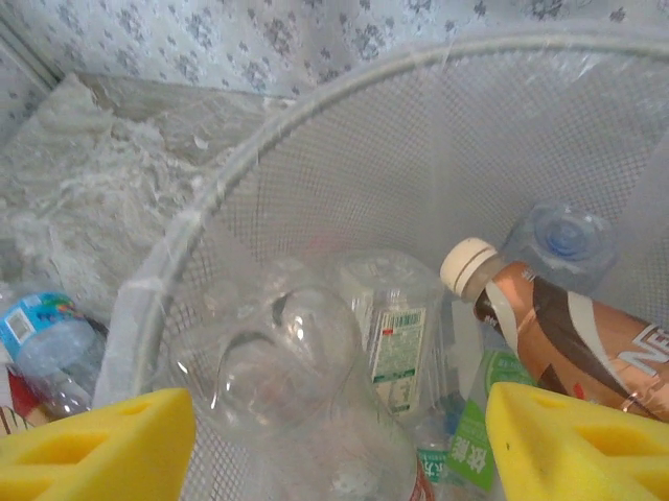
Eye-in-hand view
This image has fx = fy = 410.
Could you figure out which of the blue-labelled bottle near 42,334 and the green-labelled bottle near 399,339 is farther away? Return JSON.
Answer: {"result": "blue-labelled bottle"}
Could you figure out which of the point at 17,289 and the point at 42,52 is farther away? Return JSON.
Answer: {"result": "point at 42,52"}
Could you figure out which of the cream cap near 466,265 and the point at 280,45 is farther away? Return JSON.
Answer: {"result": "point at 280,45"}
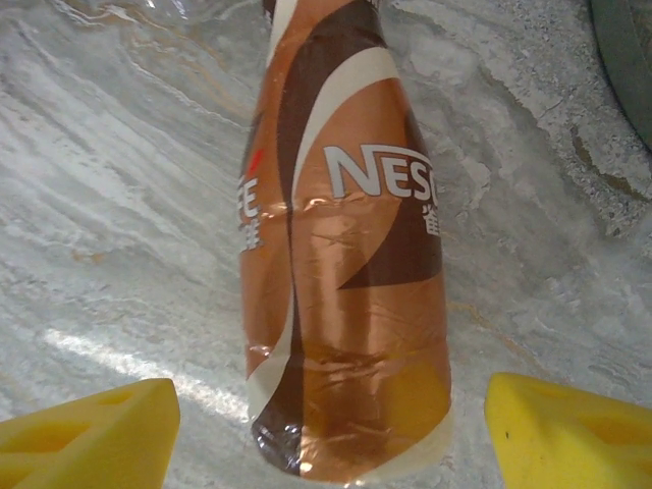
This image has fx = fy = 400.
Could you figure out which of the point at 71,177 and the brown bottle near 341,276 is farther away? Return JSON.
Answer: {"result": "point at 71,177"}
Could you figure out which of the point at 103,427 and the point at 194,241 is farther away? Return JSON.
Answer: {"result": "point at 194,241"}
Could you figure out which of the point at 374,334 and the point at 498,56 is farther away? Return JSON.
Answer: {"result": "point at 498,56"}
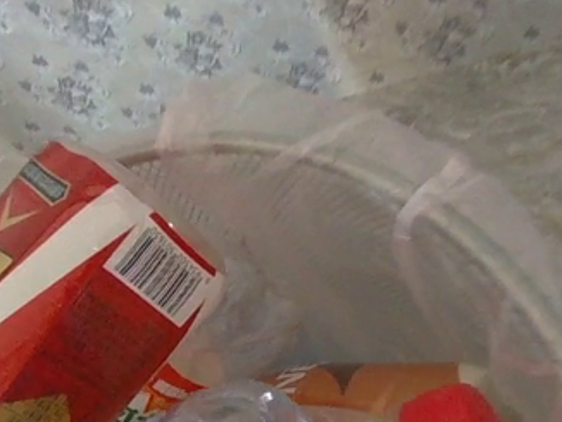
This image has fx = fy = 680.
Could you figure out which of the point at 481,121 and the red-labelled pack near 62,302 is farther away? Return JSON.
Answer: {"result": "point at 481,121"}
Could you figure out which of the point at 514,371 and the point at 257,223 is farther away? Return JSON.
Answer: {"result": "point at 257,223"}
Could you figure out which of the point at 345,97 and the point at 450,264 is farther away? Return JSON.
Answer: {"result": "point at 345,97"}
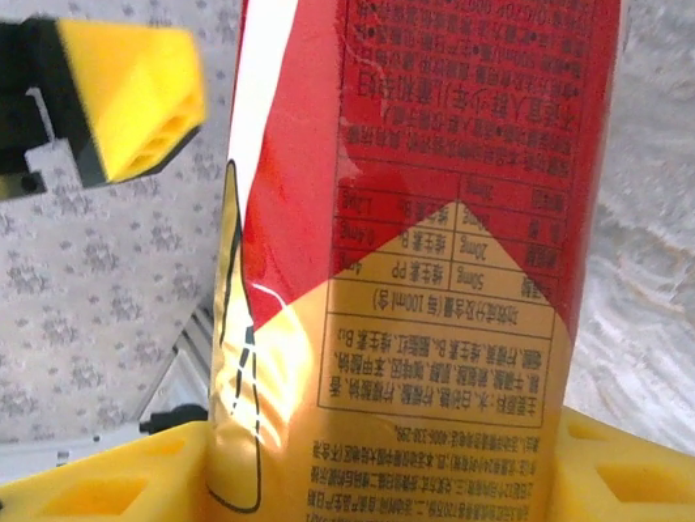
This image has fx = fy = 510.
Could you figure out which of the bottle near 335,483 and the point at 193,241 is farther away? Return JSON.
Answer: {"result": "point at 193,241"}
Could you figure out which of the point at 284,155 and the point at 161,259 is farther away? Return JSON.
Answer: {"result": "point at 161,259"}
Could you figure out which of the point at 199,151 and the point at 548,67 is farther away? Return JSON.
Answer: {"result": "point at 199,151"}
